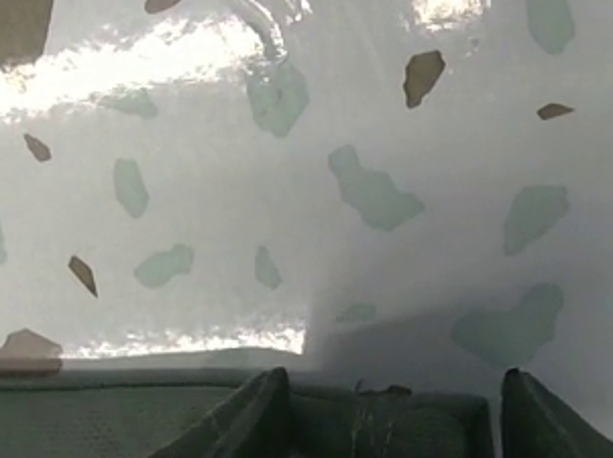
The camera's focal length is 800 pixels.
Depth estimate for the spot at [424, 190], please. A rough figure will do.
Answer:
about 0.15 m
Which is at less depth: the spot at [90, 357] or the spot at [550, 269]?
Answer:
the spot at [550, 269]
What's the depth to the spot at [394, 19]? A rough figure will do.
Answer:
about 0.14 m
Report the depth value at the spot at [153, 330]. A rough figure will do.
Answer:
about 0.17 m
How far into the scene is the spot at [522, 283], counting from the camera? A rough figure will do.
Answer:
about 0.14 m
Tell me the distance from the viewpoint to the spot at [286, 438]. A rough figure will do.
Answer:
about 0.14 m
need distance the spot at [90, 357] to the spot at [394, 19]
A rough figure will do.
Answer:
about 0.10 m
